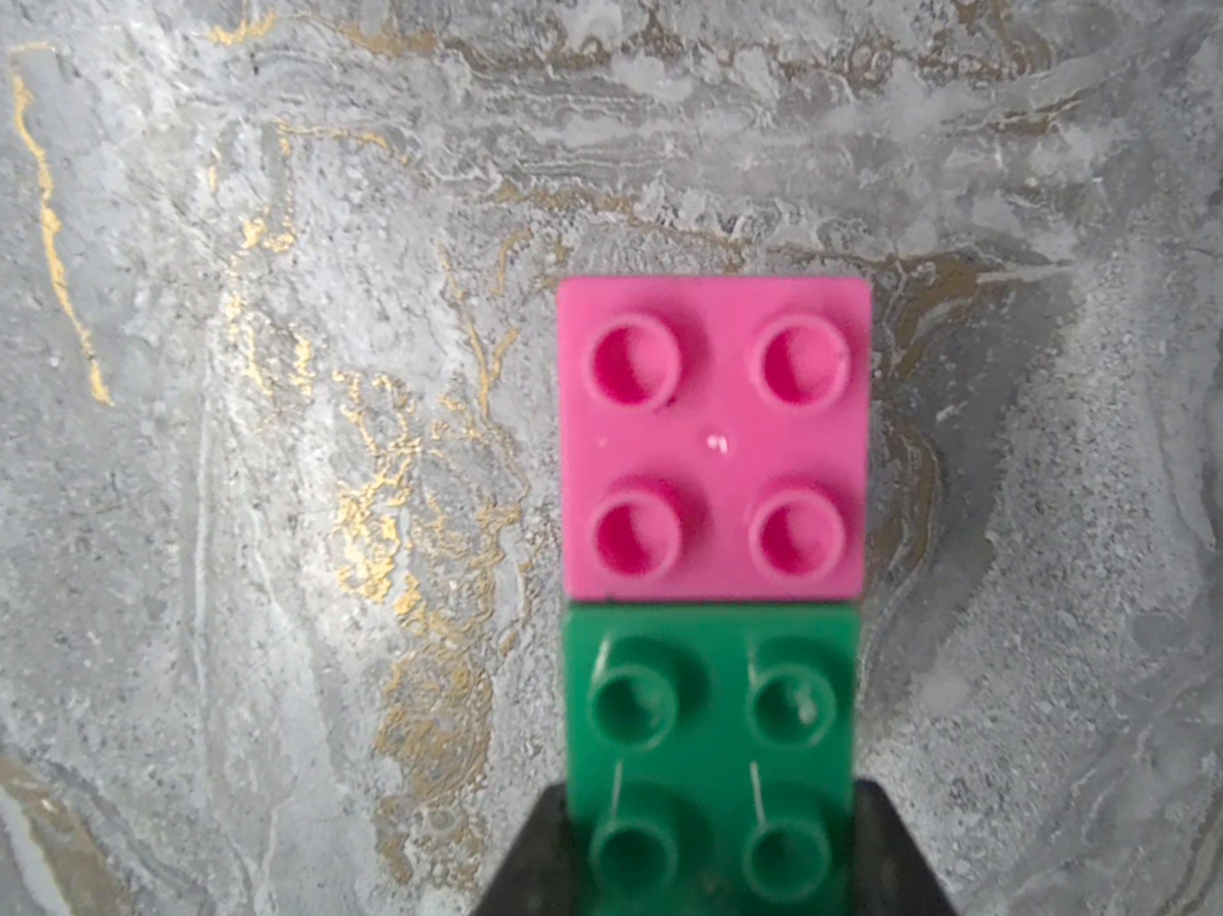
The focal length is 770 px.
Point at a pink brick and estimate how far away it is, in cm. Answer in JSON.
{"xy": [710, 369], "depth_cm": 8.1}
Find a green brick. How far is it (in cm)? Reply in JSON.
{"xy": [710, 695], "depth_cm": 8.2}
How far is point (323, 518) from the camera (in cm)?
17.1
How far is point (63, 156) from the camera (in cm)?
15.5
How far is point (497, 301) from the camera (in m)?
0.17
